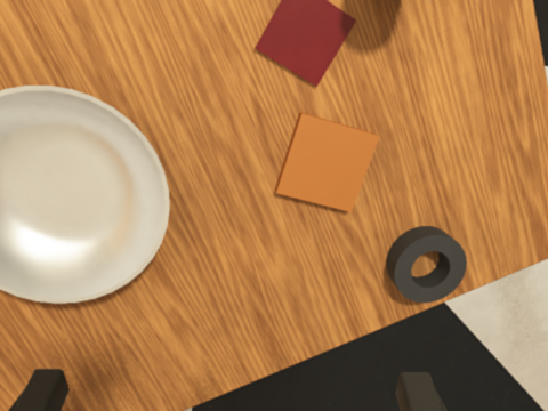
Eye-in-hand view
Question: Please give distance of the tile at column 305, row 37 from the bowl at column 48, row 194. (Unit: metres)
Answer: 0.210 metres

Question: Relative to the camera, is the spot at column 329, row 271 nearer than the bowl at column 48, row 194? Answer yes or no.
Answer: No

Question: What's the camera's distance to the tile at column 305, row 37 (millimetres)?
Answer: 337 millimetres

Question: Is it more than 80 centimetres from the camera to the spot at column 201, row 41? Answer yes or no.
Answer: No

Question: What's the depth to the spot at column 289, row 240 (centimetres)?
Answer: 38.9 centimetres

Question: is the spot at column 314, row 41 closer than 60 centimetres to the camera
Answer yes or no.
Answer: Yes

